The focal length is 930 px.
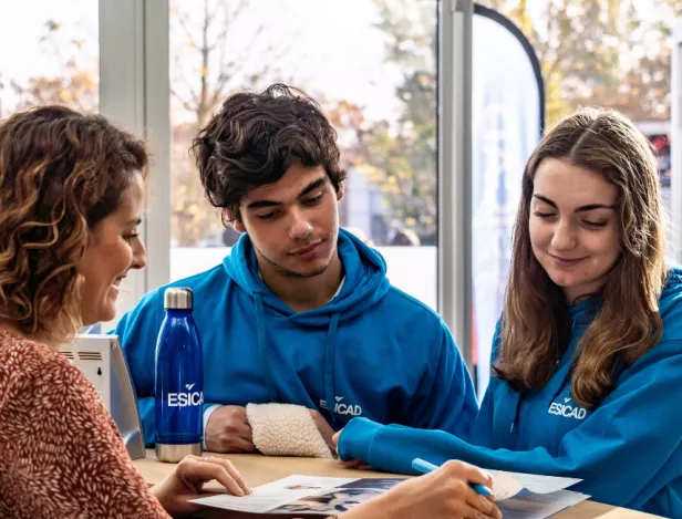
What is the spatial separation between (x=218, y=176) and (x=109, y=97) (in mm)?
765

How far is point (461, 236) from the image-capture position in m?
3.31

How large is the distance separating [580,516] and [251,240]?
3.50 ft

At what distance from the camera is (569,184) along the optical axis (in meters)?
1.80

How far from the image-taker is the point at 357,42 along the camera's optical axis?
3375 millimetres

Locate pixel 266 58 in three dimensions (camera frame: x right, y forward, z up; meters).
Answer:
(-0.25, 3.13, 0.68)

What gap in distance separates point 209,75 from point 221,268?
3.11 ft

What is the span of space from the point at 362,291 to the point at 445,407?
0.33m

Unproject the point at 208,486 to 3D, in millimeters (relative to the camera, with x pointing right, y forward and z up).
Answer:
(-221, 1562, -380)

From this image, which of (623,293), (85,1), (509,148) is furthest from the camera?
(509,148)

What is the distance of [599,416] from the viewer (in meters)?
1.62

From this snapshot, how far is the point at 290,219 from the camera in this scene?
2.04 meters

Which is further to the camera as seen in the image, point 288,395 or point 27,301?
point 288,395

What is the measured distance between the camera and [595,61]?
19.9 feet

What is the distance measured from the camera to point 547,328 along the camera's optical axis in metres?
1.91

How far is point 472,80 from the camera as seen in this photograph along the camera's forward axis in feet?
10.8

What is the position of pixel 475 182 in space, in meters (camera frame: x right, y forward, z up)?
(0.49, 3.40, 0.28)

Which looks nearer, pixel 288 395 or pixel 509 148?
pixel 288 395

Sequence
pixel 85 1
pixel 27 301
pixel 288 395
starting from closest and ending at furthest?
pixel 27 301
pixel 288 395
pixel 85 1

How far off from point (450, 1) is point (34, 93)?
145cm

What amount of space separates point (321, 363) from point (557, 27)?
174 inches

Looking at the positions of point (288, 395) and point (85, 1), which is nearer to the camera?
point (288, 395)

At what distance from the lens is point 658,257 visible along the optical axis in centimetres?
182
